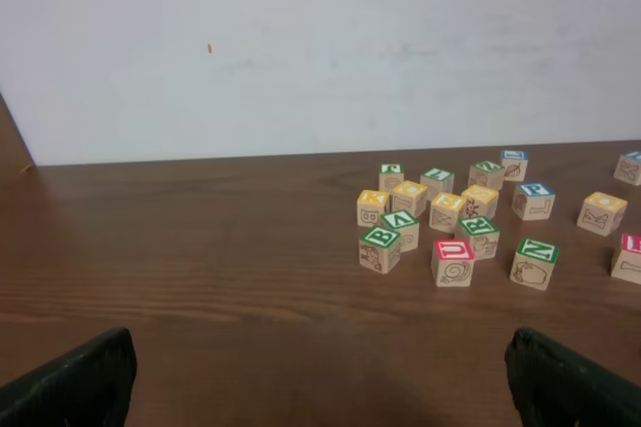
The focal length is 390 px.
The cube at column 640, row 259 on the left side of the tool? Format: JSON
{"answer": false}
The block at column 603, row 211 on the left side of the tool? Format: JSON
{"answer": false}
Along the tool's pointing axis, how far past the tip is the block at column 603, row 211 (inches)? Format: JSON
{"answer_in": 10.6}
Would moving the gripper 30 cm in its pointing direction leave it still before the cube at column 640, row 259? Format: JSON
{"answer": false}
